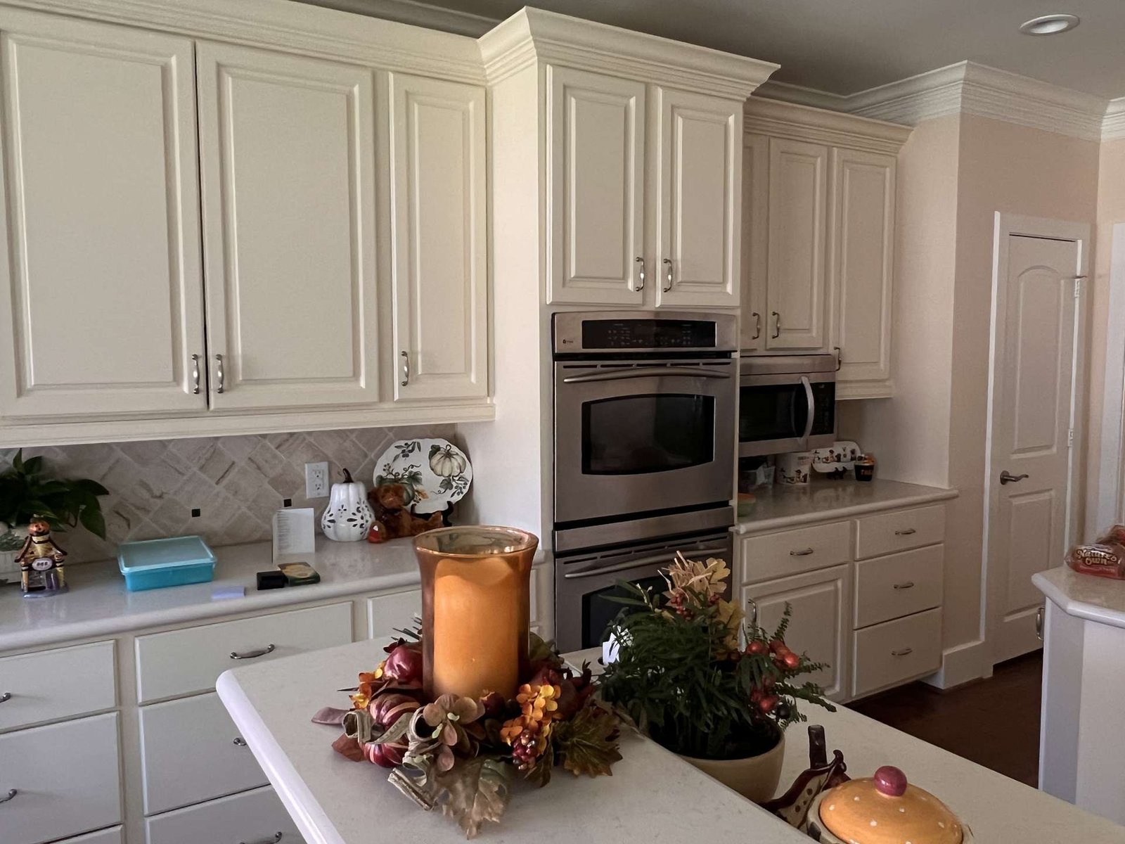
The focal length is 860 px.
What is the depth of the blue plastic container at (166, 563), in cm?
227.5
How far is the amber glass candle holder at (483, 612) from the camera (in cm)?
93.2
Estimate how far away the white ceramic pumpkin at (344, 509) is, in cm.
274.0
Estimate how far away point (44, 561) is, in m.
2.150
